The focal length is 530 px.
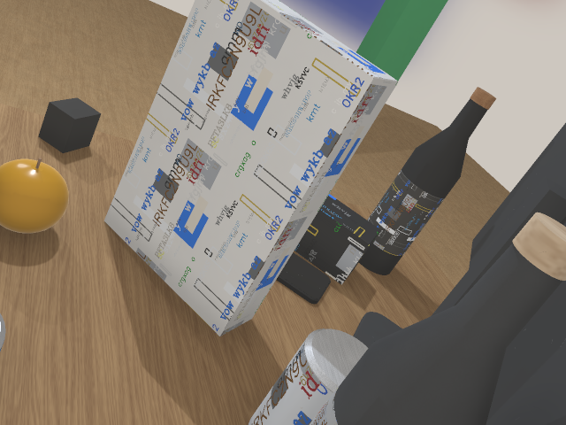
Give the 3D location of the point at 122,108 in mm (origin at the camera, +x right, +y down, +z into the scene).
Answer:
(-795, -515, 2680)

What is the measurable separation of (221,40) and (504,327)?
1.135 feet

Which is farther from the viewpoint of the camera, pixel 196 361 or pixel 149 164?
pixel 149 164

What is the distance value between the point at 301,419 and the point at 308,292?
0.266m

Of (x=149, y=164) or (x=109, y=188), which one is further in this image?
(x=109, y=188)

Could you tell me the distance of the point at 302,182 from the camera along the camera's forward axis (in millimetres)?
456

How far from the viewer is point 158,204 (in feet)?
1.802

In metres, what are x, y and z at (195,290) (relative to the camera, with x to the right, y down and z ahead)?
(-0.087, 0.079, 0.540)

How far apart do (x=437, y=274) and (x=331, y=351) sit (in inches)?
21.82

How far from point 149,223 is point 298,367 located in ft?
0.787

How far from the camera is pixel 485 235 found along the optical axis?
2.417ft

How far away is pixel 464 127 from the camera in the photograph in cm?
71.9

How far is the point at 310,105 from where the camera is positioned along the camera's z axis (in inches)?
17.35

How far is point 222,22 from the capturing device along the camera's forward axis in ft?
1.556

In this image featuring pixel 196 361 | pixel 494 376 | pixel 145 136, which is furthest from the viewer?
pixel 145 136

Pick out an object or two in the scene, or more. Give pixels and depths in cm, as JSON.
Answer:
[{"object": "bottle", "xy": [422, 187], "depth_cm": 74.0}, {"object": "box", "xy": [241, 151], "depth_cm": 48.4}]

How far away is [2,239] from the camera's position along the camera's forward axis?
1.653 feet

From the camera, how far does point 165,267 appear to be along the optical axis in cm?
55.8
